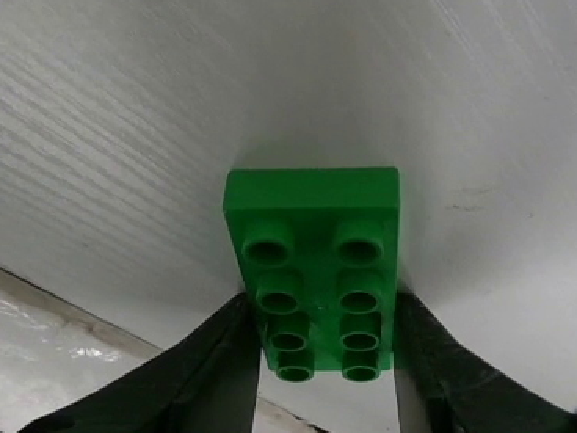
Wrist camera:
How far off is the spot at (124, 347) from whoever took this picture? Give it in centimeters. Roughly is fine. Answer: 17
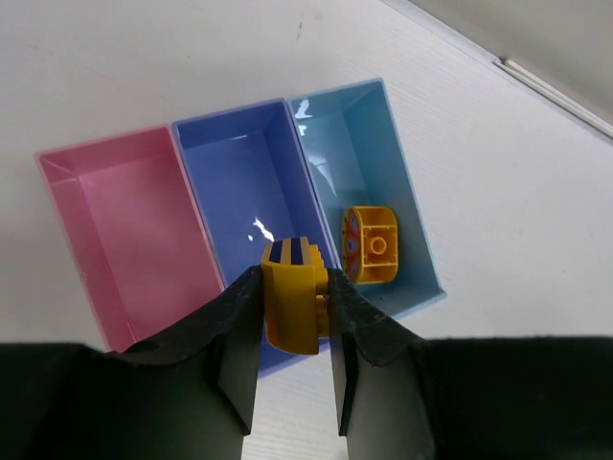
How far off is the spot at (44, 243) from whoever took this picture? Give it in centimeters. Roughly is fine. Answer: 26
